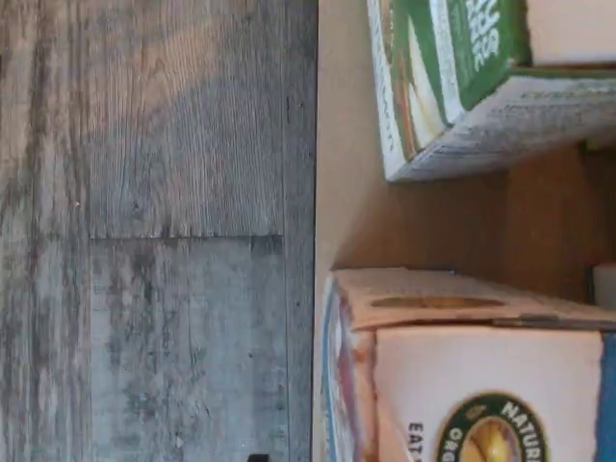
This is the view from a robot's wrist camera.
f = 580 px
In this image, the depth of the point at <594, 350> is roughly 109 mm.
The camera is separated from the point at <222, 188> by 392 mm.
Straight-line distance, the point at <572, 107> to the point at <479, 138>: 36 mm.
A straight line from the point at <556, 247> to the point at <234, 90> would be 227 mm long.
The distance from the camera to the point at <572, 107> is 135 mm.
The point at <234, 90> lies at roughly 393 mm from the camera.
